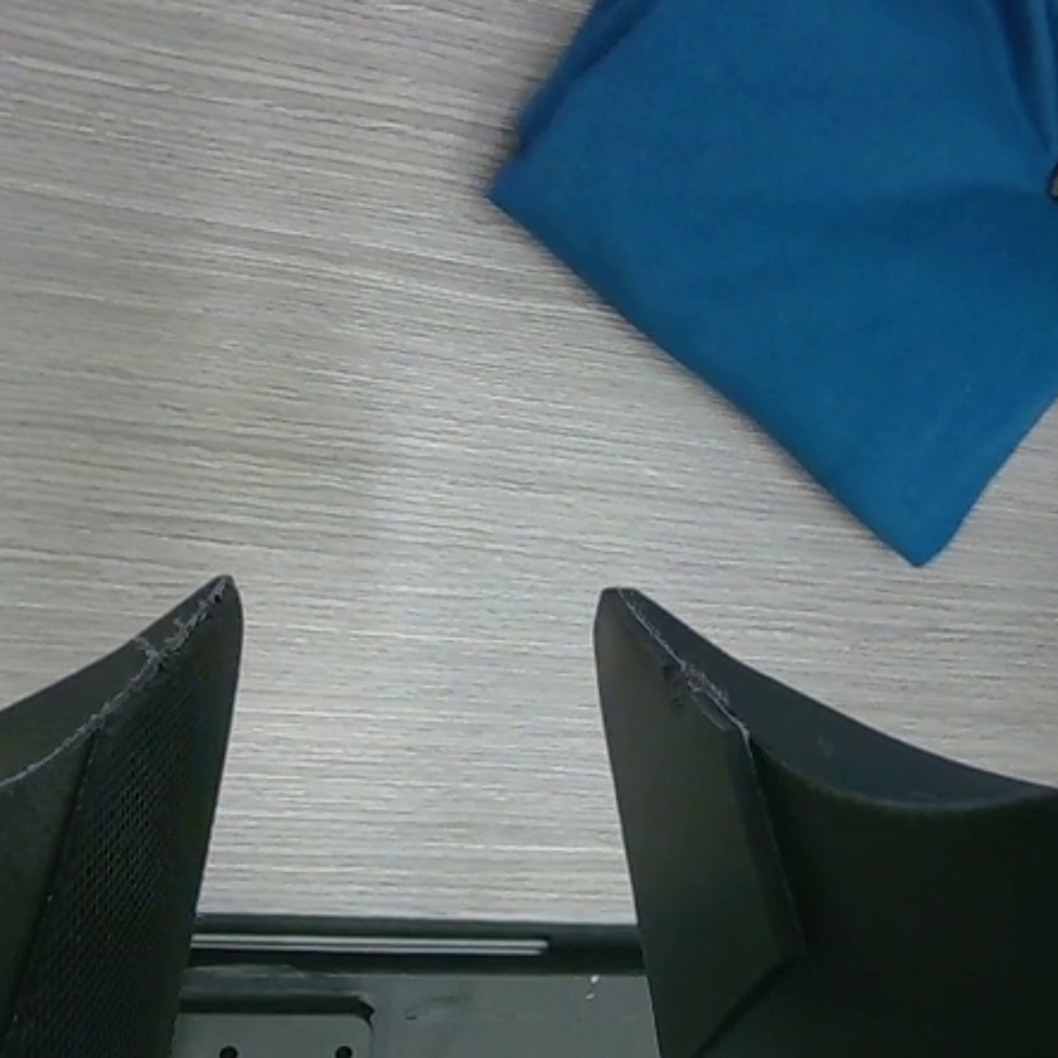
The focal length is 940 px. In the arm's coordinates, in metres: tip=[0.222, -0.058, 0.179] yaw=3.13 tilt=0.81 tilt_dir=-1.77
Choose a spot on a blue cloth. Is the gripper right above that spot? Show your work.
Blue cloth: at (796, 137)
Spot straight below the gripper: (329, 504)
Error right in the picture ≈ 0.157 m
Error up in the picture ≈ 0.124 m
Picture right, in the arm's axes = (cos(yaw), sin(yaw)) = (cos(3.13), sin(3.13)) = (-1.000, 0.012)
Picture up, in the arm's axes = (-sin(yaw), cos(yaw)) = (-0.012, -1.000)
Move = error right × picture right + error up × picture up = 0.157 × (-1.000, 0.012) + 0.124 × (-0.012, -1.000) = (-0.158, -0.122) m
New position = tip + move = (0.222, -0.058) + (-0.158, -0.122) = (0.064, -0.180) m
Distance to move = √((-0.158)² + (-0.122)²) = 0.200 m
Lined up (within 0.02 m)? 0.200 ≥ 0.02, so no
